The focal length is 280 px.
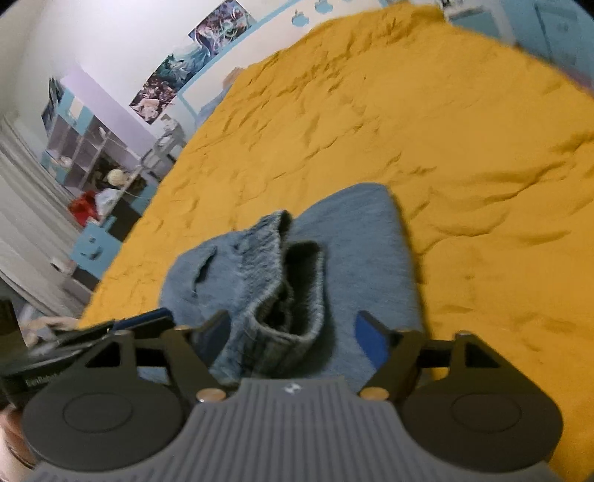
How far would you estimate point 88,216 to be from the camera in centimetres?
218.0

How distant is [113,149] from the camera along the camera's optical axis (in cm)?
204.4

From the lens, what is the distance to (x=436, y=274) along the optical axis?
0.23 meters

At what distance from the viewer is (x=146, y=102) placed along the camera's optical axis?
1.80 m

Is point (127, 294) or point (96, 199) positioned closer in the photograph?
point (127, 294)

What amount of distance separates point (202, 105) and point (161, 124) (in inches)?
18.59

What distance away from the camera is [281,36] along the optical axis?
4.469 feet

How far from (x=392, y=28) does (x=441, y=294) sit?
1103 millimetres

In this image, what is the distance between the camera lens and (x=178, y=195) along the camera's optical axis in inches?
41.20

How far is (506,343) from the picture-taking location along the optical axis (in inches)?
6.12

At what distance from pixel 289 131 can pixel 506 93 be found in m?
0.58

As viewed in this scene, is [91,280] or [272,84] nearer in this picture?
[272,84]

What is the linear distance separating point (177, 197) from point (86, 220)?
1983 mm

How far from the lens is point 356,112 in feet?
1.84

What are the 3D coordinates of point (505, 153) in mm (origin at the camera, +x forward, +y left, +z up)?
(248, -248, 115)

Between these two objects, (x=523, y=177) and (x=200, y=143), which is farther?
(x=200, y=143)

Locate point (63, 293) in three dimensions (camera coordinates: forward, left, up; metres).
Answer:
(1.878, 2.154, -0.394)

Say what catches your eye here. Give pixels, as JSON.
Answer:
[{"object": "waistband", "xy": [297, 282]}]
